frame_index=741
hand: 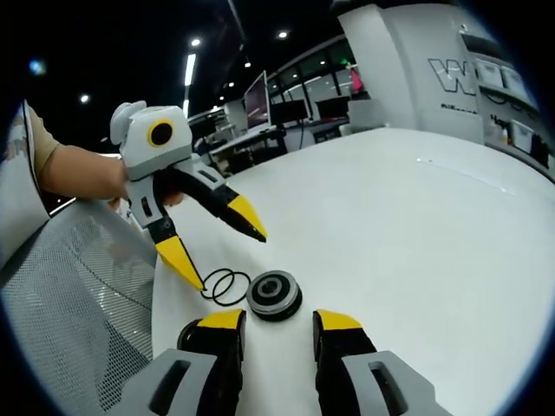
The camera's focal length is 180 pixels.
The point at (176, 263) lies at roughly 12cm from the camera.
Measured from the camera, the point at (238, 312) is 10cm away.
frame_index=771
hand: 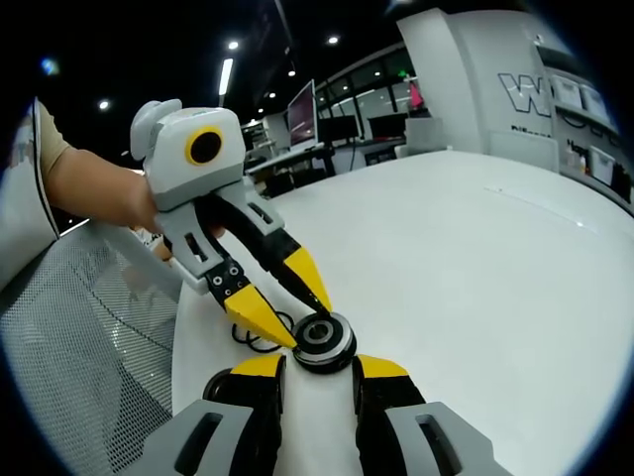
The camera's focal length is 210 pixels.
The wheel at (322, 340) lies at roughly 12cm from the camera.
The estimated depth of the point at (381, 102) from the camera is 262cm.
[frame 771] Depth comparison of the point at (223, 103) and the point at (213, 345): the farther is the point at (223, 103).
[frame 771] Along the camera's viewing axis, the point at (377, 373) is 8cm out.
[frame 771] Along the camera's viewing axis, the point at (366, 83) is 260cm out.
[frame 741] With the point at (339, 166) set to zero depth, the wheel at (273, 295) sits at -26cm.
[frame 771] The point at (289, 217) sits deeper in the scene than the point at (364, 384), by 32cm.
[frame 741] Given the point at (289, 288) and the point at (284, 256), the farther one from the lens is the point at (284, 256).
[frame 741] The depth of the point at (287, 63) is 278cm.
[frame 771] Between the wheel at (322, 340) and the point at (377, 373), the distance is 5cm.
